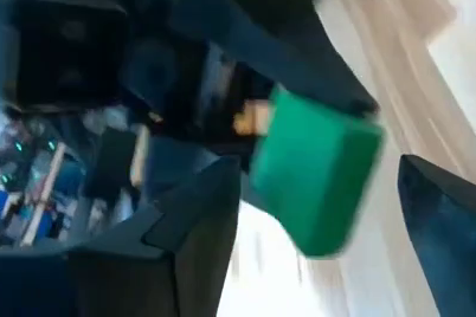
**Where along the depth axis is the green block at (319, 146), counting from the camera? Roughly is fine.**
10 cm

